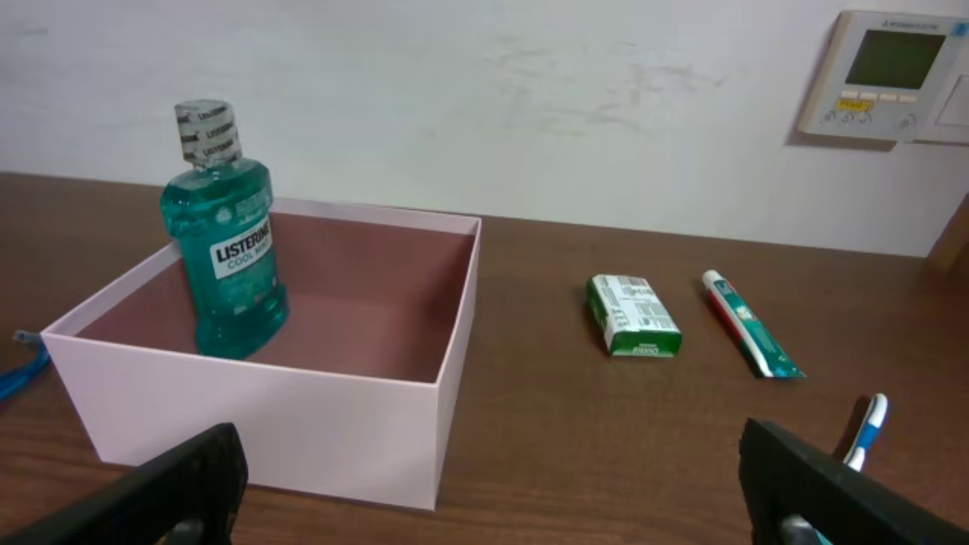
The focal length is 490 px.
Query: Swinging the camera to the left, is the teal Colgate toothpaste tube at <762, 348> lost from view later or earlier than the middle of the current shot?
Result: earlier
Query: Suppose a robot must pull the teal Colgate toothpaste tube, not push it, so it lines up with the image centre. Which side of the teal Colgate toothpaste tube should the gripper hold, left or right?
Result: left
Query: Sorting by position in the frame with the highest in the image listed first, which of the teal Colgate toothpaste tube or the teal mouthwash bottle at <217, 197> comes first?
Result: the teal mouthwash bottle
Query: Treating the picture as a map oriented with south at the top, which is further south: the teal Colgate toothpaste tube or the teal mouthwash bottle at <217, 197>?
Result: the teal mouthwash bottle
